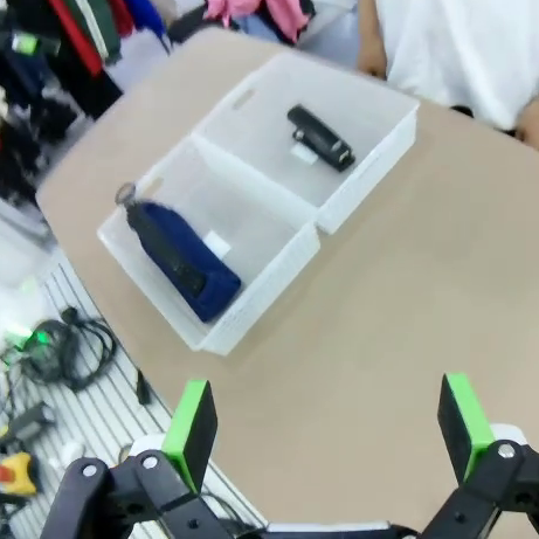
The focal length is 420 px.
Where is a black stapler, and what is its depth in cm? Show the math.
Position in the image: (320, 137)
Opposite edges: (311, 148), (329, 127)
Size in the image = √((329 - 311)² + (148 - 127)²) = 28 px
Physical size ≈ 4.1 cm
Depth = focal length · physical size / size in the image = 420 · 4.1 / 28 = 61.5 cm
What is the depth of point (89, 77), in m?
1.617
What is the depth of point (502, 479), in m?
0.083
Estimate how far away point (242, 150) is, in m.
0.687
